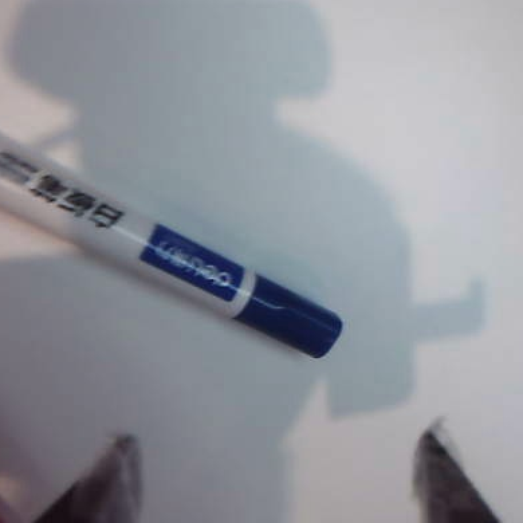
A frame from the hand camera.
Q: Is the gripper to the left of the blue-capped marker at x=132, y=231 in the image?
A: No
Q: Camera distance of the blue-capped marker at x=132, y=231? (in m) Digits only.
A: 0.160
